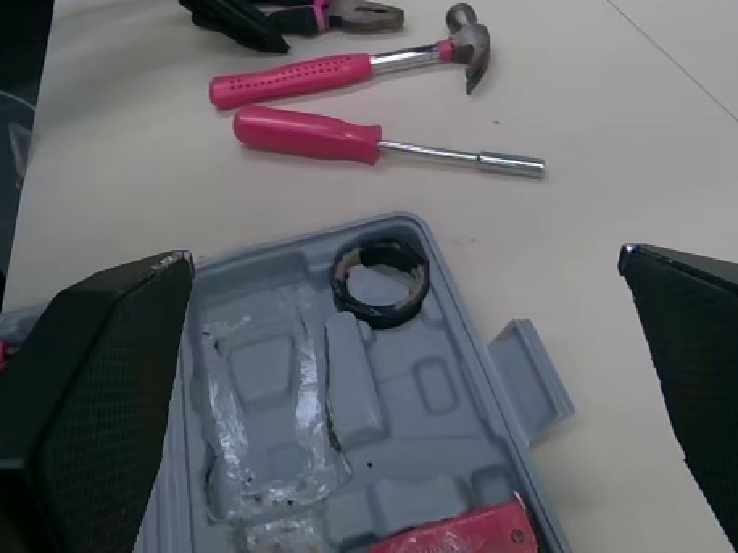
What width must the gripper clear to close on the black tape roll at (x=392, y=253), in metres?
around 0.04 metres
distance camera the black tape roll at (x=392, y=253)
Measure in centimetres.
around 30 centimetres
